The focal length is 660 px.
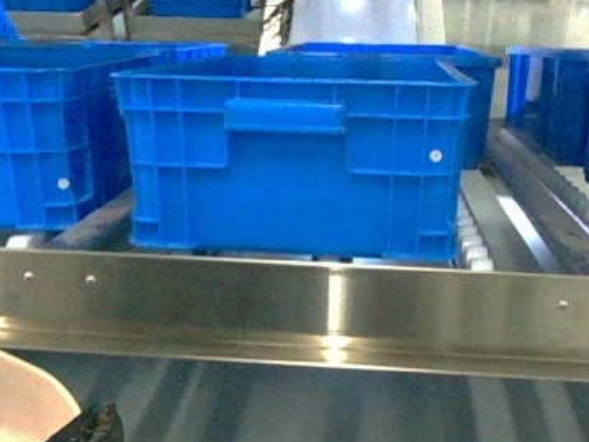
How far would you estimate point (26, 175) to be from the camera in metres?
0.68

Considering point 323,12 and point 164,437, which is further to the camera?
point 323,12

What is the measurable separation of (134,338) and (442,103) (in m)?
0.34

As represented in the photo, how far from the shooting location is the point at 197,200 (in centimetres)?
62.4

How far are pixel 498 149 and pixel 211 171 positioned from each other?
0.68 metres

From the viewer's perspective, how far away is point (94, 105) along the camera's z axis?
0.72 metres

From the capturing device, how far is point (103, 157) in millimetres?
747

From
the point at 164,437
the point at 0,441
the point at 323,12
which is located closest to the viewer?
the point at 0,441

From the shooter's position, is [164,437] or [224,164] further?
[164,437]

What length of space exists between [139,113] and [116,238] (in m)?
0.15

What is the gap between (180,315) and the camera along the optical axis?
1.928 ft

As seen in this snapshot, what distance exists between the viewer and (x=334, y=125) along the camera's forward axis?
566 mm

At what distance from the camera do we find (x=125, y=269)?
1.904ft

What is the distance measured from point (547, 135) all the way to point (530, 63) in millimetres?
172

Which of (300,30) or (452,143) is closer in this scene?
(452,143)

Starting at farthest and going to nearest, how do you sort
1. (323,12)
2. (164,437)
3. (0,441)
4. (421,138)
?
(323,12), (164,437), (421,138), (0,441)

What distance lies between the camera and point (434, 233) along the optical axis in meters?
0.60

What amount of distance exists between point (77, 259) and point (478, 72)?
0.67 m

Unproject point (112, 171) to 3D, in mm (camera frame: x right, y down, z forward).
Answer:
(-209, -56, 772)

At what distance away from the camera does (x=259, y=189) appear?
61.2 centimetres

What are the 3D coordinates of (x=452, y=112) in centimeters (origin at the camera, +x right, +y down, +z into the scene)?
(13.4, -9.2, 56.5)

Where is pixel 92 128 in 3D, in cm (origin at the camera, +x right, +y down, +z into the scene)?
(-21.4, -9.7, 71.9)

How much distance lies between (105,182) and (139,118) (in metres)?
0.17
